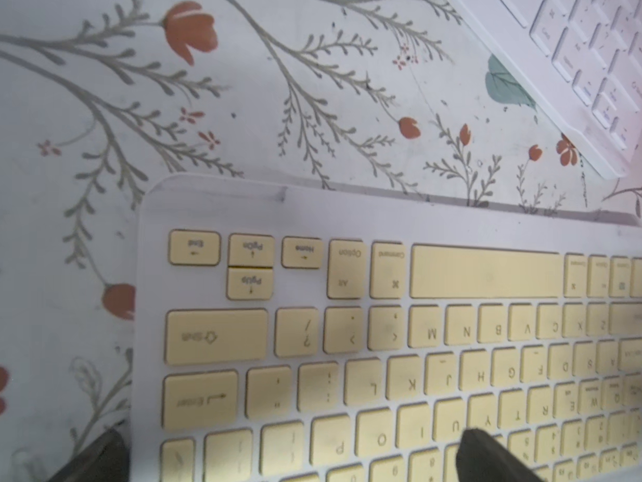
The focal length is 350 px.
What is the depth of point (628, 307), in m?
0.174
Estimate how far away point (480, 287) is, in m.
0.134
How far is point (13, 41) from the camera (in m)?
0.080
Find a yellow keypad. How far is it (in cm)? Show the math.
Pixel: (396, 341)
Edge pixels: (386, 306), (386, 350)
Apparent size = 350 - 306 = 44 px
Physical size: about 1.4 cm
Depth = focal length * physical size / apparent size = 350 * 1.4 / 44 = 11.1 cm
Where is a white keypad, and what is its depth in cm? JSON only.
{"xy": [587, 23], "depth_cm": 15.2}
